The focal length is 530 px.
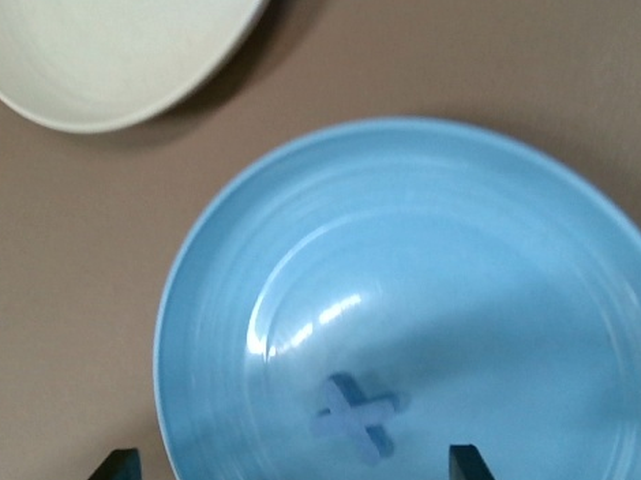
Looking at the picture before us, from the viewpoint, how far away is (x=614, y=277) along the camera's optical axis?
0.540 ft

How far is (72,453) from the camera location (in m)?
0.287

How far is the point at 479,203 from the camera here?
18.5 centimetres

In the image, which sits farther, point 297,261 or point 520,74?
point 297,261

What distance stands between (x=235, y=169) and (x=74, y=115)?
8.2 cm

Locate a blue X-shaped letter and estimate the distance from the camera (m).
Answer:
(356,419), 0.207 m

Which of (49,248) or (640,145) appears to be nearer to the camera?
(640,145)

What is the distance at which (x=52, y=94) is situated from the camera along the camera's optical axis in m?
0.260

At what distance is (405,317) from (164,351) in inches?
4.10

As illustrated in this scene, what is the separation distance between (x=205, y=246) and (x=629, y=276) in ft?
0.507

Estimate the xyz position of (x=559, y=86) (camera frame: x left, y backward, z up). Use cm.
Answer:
(-8.3, -18.2, 5.3)

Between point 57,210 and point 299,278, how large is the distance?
145mm

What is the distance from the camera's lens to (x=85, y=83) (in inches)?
10.26

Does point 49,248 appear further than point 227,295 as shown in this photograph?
Yes

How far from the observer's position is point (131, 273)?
10.32 inches

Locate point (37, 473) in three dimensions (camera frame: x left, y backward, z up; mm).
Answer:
(163, -300, -135)

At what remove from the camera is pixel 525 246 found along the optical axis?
0.180 metres

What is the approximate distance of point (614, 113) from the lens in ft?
0.576
